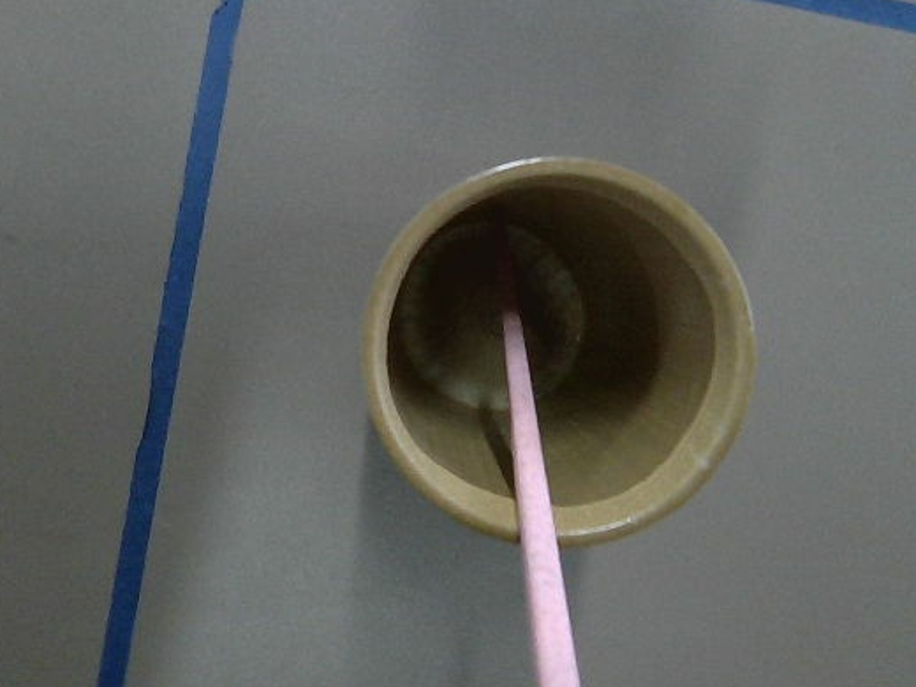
Input: Determine whether the tan cup is narrower than 200 millimetres. (yes/no)
Output: yes
Input: Depth reading at the tan cup? (Unit: mm) Digits only.
Output: 172
Input: Quick one: depth of the pale pink chopstick? (Unit: mm) Digits only.
Output: 195
Input: Taking depth into account, what's the distance between the pale pink chopstick at (525, 414) and the tan cup at (374, 361)? (Unit: mm) Digits only.
Output: 44
